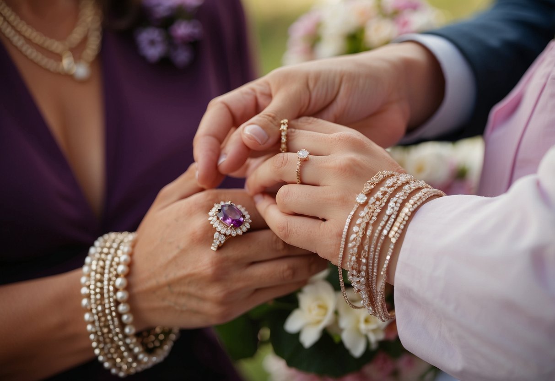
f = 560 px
**Question:** How far is the pearl bracelet at x=117, y=310 away from the amethyst ring at x=228, y=222? Tell me briefly.
**Answer:** Around 85 mm, point to point.

**Question:** What distance separates the gold beaded bracelet at x=379, y=234 from the camera? Answer in a sentence.
**Answer:** The camera is 256 mm from the gold beaded bracelet at x=379, y=234.

**Question:** From the camera's point of view, is the amethyst ring at x=228, y=222 more than 600 mm away?
**Answer:** no

**Question:** Camera-to-rose gold bracelet at x=395, y=237 range? Tell me briefly.
**Answer:** Close to 250 mm.

